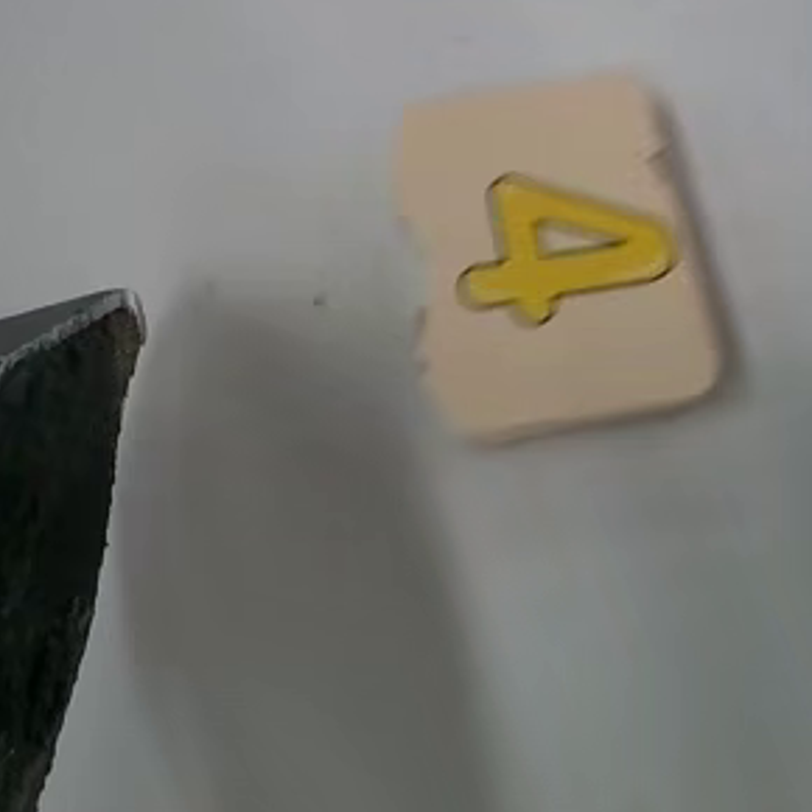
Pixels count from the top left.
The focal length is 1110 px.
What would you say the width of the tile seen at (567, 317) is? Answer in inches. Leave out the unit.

1

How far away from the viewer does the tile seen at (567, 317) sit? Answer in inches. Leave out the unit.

4

